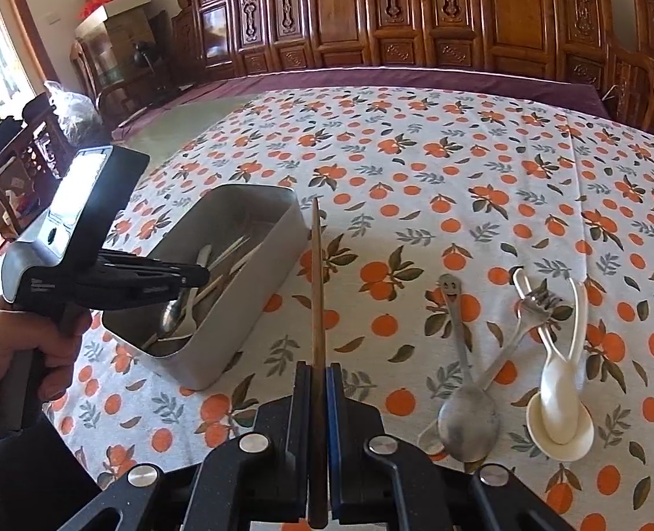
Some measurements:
Depth to the point at (x=165, y=68), please. Tell me briefly.
Answer: 1.655 m or so.
How far away from the viewer does the point at (x=387, y=68) sit? Tell me briefly.
Answer: The depth is 1.162 m.
For the point at (x=436, y=311) and the point at (x=47, y=355), which is farther from the camera? Tell me briefly.
Answer: The point at (x=436, y=311).
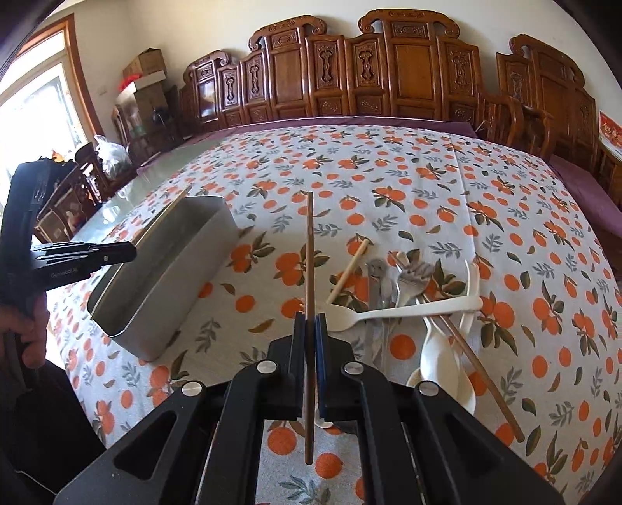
Depth to the point at (x=203, y=92), please. Tell me briefly.
Answer: 1.354 m or so.
How far away from the viewer does the point at (x=420, y=334) sit? Tell me briefly.
Answer: The depth is 0.173 m.
For the point at (x=175, y=302) and the point at (x=415, y=241), which is farther from the camera? Tell me briefly.
Answer: The point at (x=415, y=241).
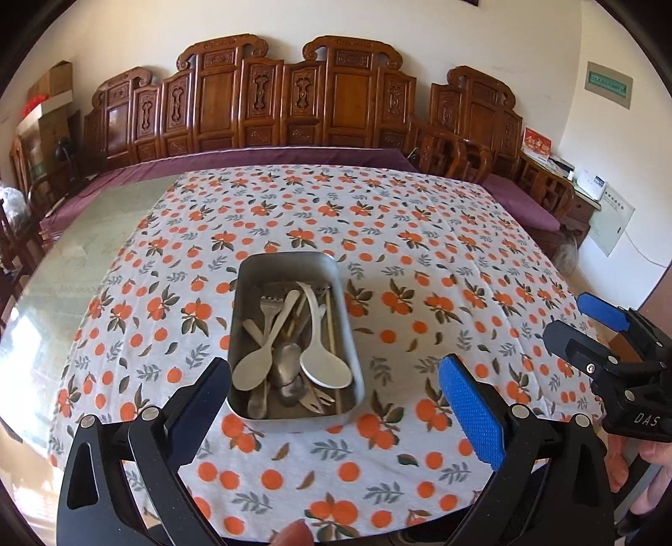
Depth to the point at (x=320, y=373), please. Tell me briefly.
Answer: 0.241 m or so.
How far away from the viewer does the point at (x=413, y=96) sit? Tell me briefly.
Answer: The depth is 1.080 m.
For the point at (x=390, y=110) and the point at (x=284, y=286), which is farther from the camera? Tell me briefly.
Answer: The point at (x=390, y=110).
